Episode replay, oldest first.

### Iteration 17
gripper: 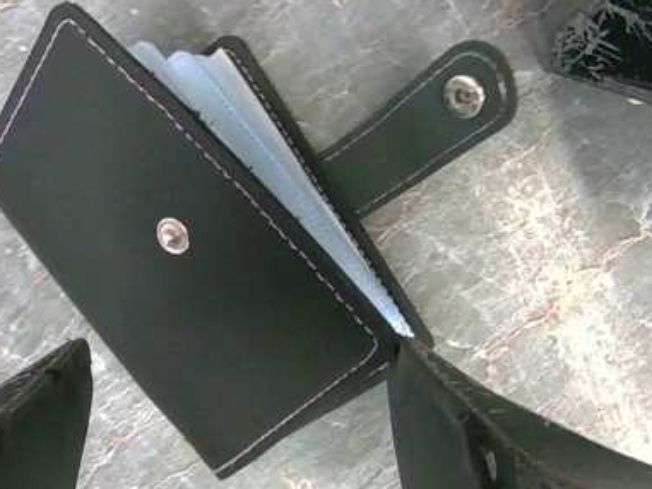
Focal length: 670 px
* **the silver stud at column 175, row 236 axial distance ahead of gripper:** 22 mm

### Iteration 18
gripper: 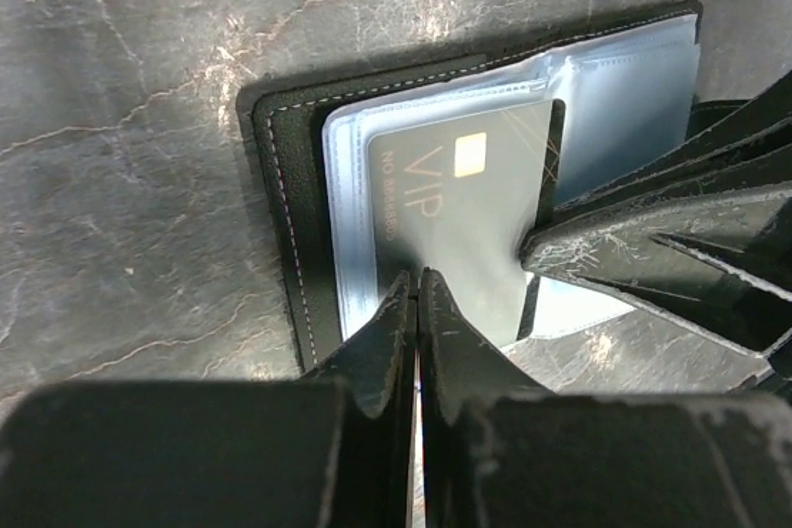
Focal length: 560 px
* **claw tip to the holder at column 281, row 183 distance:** 47 mm
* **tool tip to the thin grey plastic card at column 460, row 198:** 26 mm
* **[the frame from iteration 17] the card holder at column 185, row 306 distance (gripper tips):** 18 mm
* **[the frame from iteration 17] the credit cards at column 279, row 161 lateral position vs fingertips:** right: 11 mm
